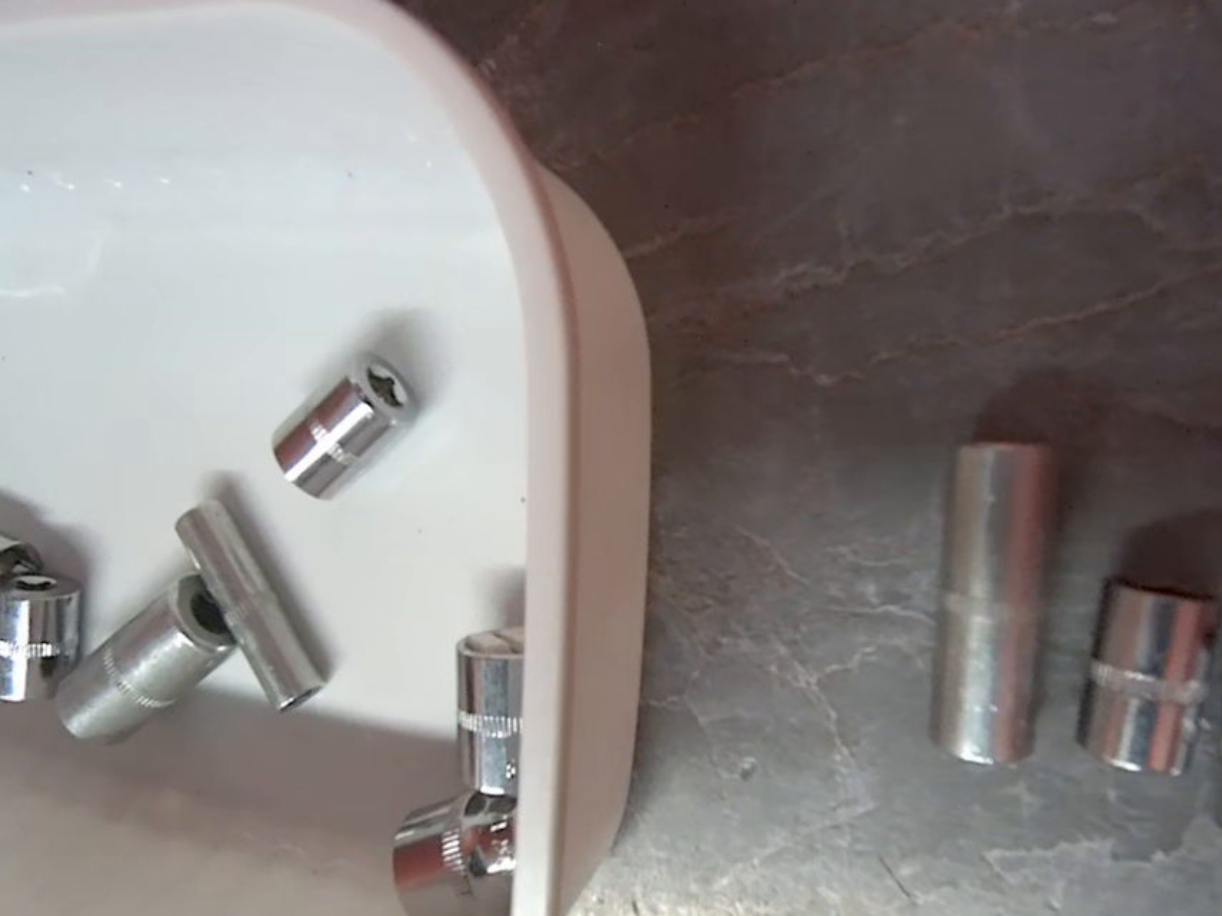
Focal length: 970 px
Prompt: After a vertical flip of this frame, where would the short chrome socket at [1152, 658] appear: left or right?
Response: right

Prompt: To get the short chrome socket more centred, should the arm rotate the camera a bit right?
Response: yes

